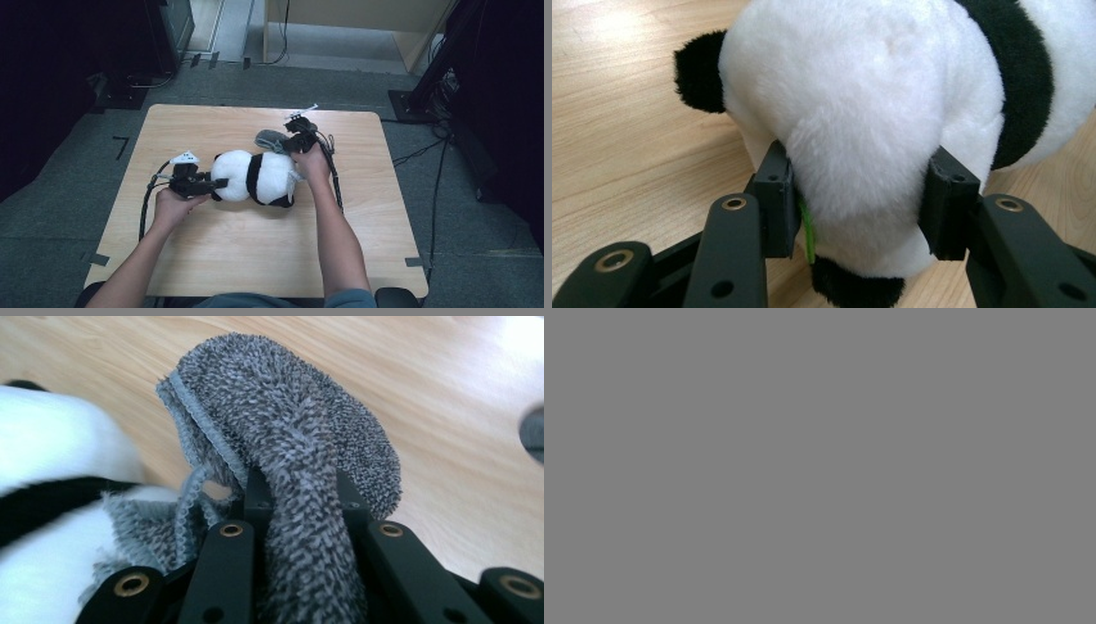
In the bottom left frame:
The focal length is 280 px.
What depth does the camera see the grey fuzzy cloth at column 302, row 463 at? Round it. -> Roughly 8 centimetres.
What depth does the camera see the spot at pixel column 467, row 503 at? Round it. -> Roughly 16 centimetres.
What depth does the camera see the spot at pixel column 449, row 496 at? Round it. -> Roughly 17 centimetres.
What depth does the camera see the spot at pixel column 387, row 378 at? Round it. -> Roughly 20 centimetres.
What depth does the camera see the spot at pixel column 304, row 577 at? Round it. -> Roughly 6 centimetres.
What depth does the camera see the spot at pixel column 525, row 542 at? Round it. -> Roughly 15 centimetres.
